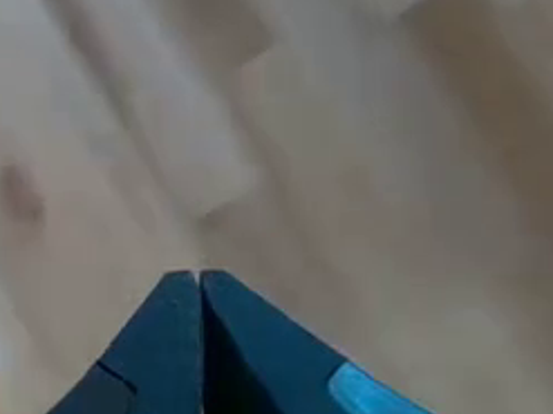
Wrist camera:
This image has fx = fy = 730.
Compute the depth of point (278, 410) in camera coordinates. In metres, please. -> 0.067
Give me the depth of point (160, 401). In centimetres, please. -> 6.6
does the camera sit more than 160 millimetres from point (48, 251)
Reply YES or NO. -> YES
